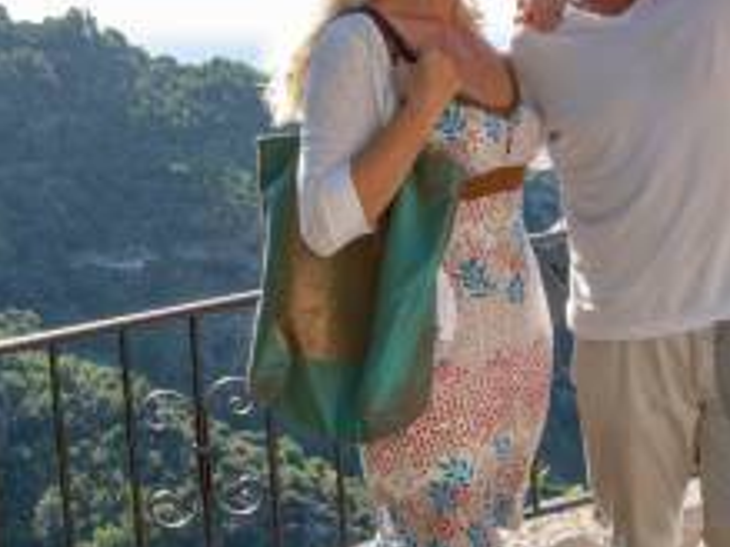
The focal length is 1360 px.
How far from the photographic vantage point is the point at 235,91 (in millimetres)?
56533

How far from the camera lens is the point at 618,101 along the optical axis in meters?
2.76

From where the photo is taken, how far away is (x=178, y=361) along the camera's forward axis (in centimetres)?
4521

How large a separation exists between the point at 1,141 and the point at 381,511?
52.5 meters

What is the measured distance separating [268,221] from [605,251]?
2.48 feet

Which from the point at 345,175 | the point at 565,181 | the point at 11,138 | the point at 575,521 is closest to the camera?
the point at 345,175

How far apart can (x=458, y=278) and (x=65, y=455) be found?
149 centimetres

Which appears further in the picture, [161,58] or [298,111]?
[161,58]

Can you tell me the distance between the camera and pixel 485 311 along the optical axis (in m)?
2.67

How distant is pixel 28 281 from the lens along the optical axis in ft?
162

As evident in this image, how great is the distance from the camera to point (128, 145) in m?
54.6

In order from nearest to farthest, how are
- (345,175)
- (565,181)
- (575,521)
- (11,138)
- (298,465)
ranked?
(345,175) < (565,181) < (575,521) < (298,465) < (11,138)

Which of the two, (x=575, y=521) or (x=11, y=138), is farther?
(x=11, y=138)

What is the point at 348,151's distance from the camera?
8.05 feet

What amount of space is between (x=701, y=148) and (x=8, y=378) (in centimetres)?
3617

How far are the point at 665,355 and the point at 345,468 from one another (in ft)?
4.08

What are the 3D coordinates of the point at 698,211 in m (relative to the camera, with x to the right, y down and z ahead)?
(0.70, -0.13, 2.77)

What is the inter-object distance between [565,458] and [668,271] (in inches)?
1521

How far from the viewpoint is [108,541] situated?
30601 mm

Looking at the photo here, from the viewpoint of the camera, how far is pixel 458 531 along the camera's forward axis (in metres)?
2.69

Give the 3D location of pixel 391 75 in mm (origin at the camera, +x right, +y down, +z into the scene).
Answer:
(52, -366, 2491)

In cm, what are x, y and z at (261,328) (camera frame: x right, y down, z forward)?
(-19, 10, 261)

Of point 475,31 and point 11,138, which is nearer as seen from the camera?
point 475,31
